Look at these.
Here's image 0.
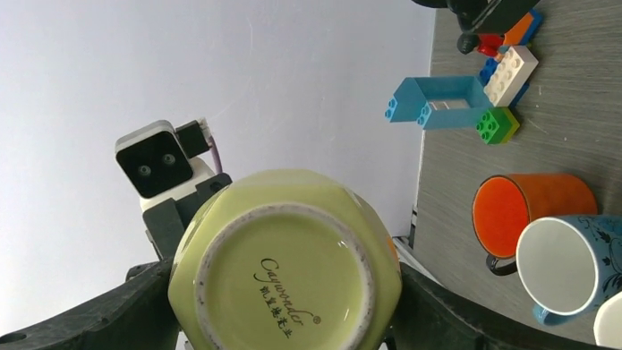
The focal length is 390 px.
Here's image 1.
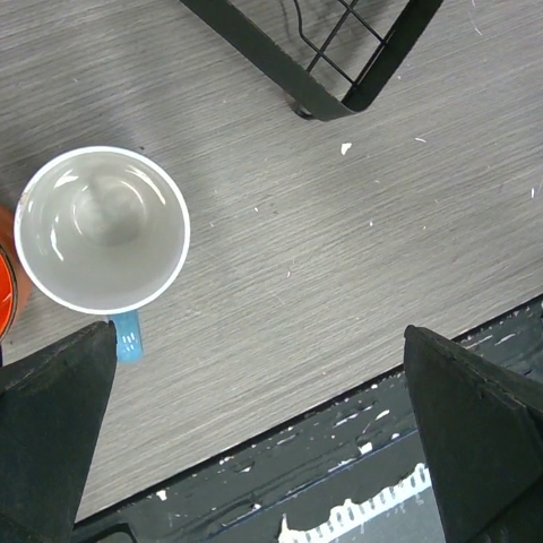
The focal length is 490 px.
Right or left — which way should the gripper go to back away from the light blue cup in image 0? left
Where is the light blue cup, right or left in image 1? left
